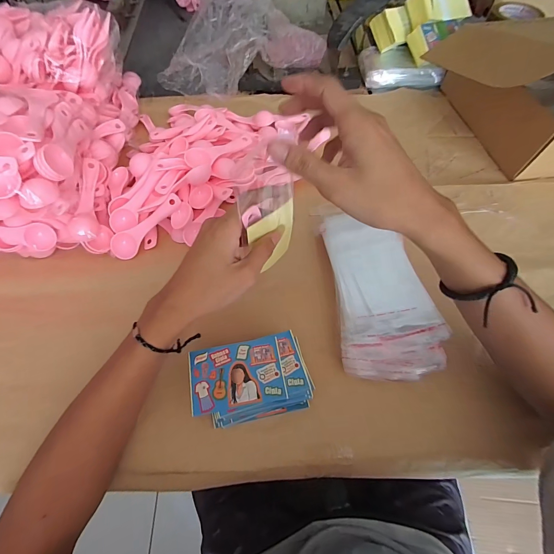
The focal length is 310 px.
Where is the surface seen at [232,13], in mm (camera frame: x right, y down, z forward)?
(-77, -445, 486)

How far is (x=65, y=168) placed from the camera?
0.324 metres

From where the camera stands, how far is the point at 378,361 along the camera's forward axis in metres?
0.334

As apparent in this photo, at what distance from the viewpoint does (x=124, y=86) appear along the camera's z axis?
1.750 feet

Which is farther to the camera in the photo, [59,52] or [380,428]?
[59,52]

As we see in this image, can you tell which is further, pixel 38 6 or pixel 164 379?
pixel 38 6

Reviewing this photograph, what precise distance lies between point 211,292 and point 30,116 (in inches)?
11.75

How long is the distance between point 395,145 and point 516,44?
413 mm

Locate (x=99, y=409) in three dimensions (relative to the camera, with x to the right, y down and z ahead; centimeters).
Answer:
(-15.4, 11.3, 26.7)

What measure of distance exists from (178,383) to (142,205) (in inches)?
9.20

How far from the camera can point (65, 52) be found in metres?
0.400

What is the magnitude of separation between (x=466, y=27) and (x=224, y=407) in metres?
0.697

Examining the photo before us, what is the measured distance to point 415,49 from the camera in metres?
0.555

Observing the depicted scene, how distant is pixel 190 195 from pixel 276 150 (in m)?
0.224

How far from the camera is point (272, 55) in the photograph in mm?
486

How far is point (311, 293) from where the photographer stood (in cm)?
38.8

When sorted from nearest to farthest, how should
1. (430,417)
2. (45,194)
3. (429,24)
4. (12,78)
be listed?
(45,194), (430,417), (12,78), (429,24)

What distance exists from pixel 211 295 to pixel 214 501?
1.496ft

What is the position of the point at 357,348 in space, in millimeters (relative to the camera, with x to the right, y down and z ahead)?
(84, 74, 339)

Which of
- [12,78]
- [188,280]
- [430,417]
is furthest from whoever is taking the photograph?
[12,78]

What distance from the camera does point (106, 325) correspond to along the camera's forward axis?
39.9 cm

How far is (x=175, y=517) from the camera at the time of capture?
1.034 m

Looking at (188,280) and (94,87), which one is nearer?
(188,280)
